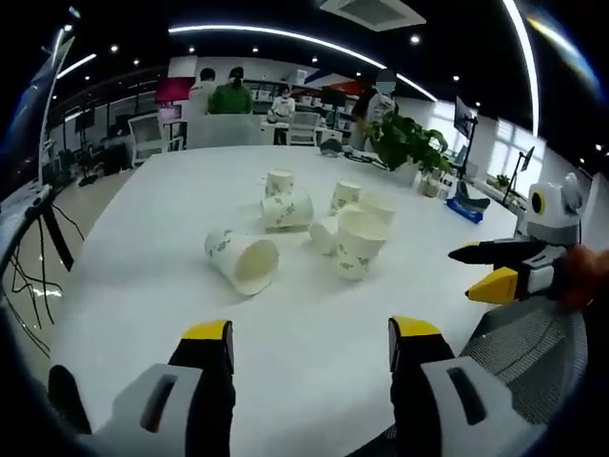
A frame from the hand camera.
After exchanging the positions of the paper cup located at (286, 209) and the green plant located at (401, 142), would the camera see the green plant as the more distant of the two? No
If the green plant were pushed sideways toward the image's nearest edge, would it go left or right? Right
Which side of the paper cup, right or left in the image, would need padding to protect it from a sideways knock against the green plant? Right
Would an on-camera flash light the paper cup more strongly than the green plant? Yes
